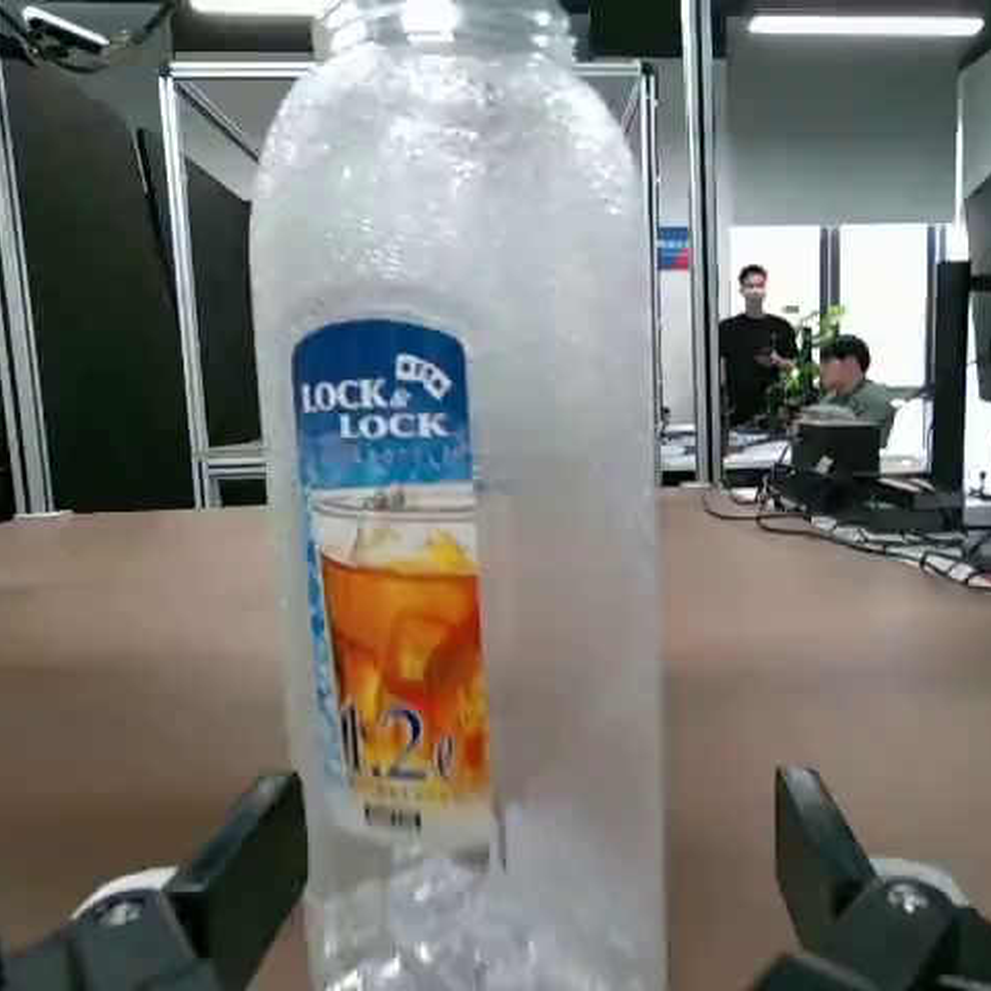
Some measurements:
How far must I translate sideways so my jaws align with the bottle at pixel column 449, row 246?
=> Left by 1.7 centimetres
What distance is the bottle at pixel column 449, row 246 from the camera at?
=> ~14.6 centimetres
